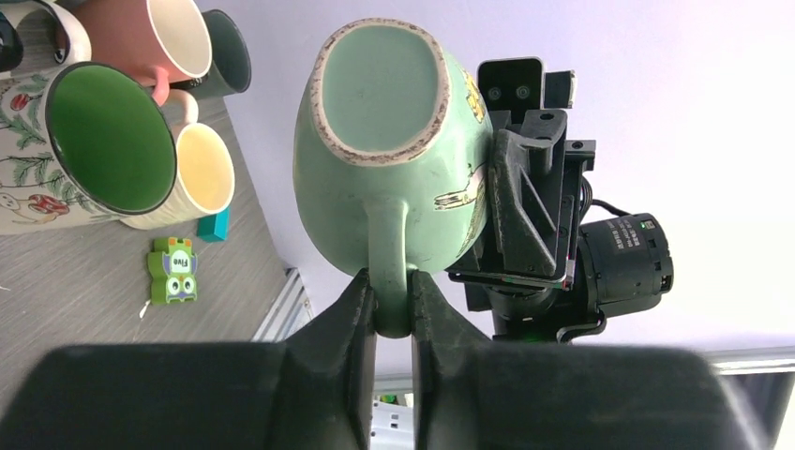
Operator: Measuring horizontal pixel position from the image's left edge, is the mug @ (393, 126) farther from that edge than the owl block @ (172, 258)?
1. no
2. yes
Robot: 2
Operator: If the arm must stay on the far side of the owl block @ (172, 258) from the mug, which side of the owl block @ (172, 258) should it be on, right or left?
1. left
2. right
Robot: 1
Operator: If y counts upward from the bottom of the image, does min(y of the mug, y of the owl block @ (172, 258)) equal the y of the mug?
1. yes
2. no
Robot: 2
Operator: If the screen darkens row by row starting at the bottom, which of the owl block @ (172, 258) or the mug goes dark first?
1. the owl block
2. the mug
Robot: 1
